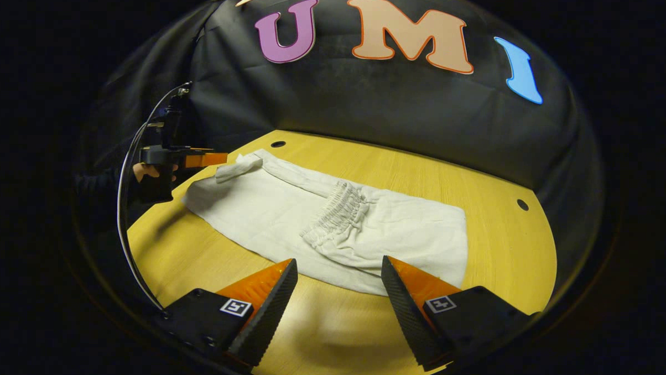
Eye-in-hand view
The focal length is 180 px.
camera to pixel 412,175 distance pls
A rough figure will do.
about 450 mm

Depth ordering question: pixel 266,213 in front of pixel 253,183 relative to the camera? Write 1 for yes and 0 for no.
1

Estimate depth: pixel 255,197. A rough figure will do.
about 382 mm

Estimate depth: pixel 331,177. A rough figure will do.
about 430 mm

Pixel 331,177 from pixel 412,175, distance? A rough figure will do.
about 224 mm

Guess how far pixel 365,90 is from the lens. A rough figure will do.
about 469 mm

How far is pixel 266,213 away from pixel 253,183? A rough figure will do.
about 140 mm

